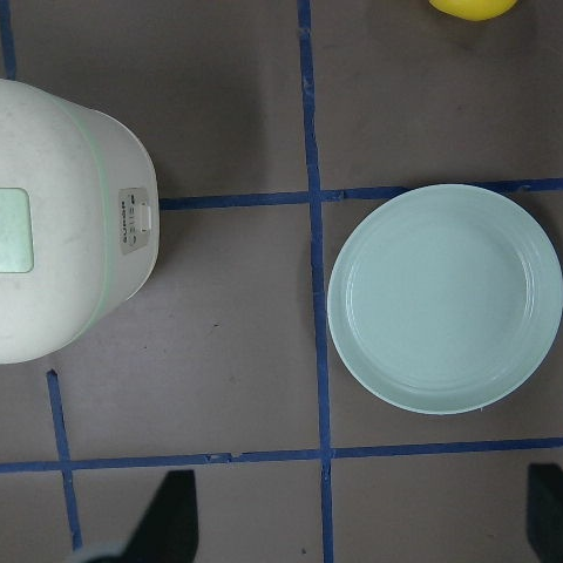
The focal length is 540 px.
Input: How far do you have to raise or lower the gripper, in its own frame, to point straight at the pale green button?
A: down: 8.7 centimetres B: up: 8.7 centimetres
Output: B
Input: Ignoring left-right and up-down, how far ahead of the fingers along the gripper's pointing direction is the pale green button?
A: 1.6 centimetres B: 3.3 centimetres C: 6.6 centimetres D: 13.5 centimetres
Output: D
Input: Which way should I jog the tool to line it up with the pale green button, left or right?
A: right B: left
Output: B
